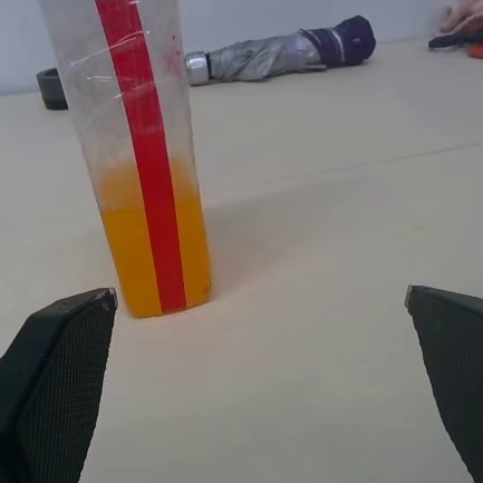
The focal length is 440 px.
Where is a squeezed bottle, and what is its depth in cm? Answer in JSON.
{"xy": [116, 41], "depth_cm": 14.9}
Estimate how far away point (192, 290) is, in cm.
20.4
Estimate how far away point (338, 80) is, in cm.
51.1
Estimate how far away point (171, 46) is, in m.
0.15
